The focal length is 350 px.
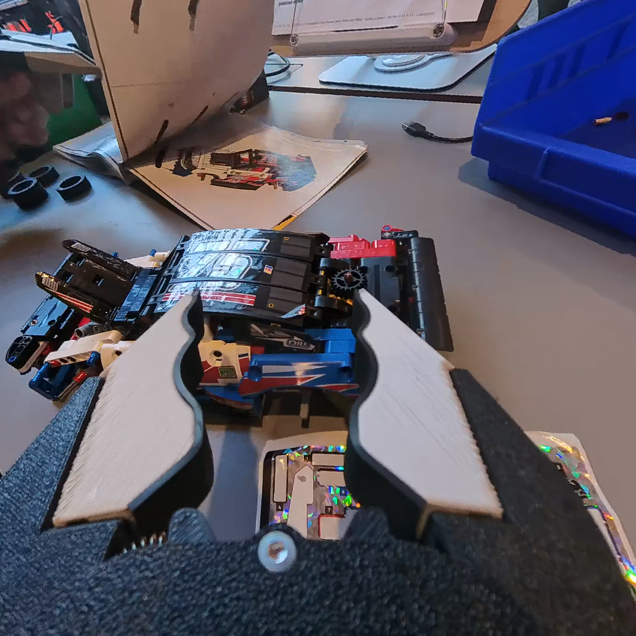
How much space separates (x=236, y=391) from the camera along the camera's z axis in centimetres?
19.7

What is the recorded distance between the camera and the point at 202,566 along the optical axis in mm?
47

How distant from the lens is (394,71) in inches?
21.46

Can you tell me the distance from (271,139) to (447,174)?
0.232 m

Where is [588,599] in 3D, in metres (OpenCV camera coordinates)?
(0.038, 0.041, 0.054)

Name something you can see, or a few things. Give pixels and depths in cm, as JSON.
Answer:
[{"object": "Lego race car", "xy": [247, 273], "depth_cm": 19.9}, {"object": "holographic sticker sheet", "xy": [296, 480], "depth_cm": 18.5}]

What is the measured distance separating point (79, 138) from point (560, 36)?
0.667 meters

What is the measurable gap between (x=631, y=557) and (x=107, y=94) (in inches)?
21.18

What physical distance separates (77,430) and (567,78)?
16.89 inches

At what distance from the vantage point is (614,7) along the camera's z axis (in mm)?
311

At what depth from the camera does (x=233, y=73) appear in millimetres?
439

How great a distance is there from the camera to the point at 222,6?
373 mm

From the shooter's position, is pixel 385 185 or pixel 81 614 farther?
pixel 385 185

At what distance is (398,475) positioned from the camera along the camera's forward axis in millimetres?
68

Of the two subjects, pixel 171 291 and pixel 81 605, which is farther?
pixel 171 291

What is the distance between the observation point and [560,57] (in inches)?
12.23

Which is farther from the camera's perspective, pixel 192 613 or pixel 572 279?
pixel 572 279

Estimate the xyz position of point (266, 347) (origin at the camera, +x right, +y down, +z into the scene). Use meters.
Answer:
(-0.029, 0.016, 0.188)
